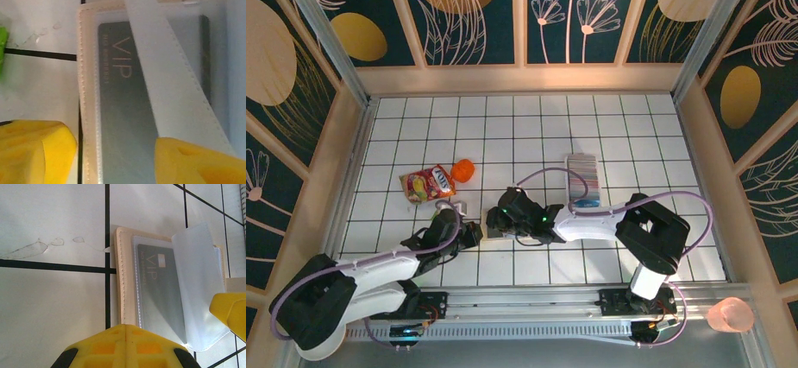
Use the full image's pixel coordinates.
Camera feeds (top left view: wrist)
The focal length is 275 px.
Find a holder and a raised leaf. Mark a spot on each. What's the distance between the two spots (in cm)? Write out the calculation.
Holder: at (87, 92), depth ≈ 15.3 cm
Raised leaf: at (169, 84), depth ≈ 11.7 cm
Offset in the image plane ≈ 3.7 cm
Depth offset = 15.3 - 11.7 = 3.6 cm
Distance = √(offset in the image plane² + depth offset²) = √(3.7² + 3.6²) = 5.2 cm
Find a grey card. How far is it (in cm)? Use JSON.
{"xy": [130, 120], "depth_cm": 13.2}
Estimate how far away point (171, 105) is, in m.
0.117
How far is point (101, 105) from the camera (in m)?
0.144
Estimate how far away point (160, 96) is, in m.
0.120
